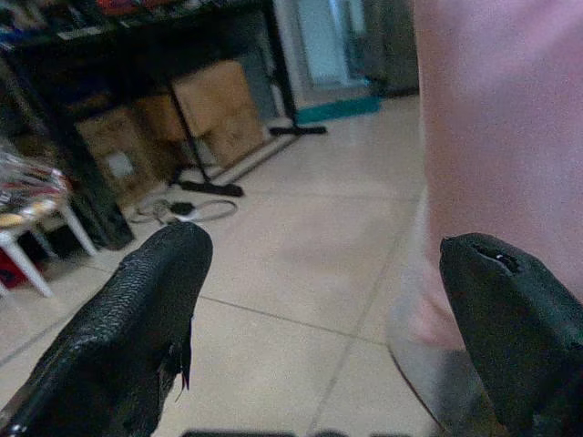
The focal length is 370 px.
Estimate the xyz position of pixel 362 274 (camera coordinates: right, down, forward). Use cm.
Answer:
(16.3, 14.3, 93.5)

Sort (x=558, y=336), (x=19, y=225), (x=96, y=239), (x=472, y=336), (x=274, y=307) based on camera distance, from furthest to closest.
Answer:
(x=96, y=239), (x=19, y=225), (x=274, y=307), (x=472, y=336), (x=558, y=336)

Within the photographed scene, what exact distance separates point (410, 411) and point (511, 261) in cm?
65.6

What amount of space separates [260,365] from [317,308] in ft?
0.61

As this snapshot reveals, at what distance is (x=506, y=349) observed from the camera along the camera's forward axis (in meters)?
0.07

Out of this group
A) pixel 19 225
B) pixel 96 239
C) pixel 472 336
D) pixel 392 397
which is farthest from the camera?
pixel 96 239

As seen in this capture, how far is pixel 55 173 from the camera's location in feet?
3.68

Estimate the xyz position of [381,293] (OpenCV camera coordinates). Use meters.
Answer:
(0.197, 0.178, 0.871)

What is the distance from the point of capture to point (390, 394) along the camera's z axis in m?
0.67

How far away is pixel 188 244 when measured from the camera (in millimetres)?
85

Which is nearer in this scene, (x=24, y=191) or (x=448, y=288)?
(x=448, y=288)

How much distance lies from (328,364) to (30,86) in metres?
1.08

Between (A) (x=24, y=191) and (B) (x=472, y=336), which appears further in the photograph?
(A) (x=24, y=191)

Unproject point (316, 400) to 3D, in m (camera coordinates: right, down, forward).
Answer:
(0.036, 0.338, 0.686)

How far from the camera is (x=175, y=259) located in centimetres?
7.8

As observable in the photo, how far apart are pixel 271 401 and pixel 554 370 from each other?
0.72 meters

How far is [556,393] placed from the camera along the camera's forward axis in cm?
6.2

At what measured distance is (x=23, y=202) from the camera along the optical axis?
1.05 m

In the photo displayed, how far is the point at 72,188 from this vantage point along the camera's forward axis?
1.18 metres

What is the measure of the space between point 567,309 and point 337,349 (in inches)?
29.69

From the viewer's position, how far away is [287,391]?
71.5cm

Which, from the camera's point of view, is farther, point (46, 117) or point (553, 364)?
point (46, 117)

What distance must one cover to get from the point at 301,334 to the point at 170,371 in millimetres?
783
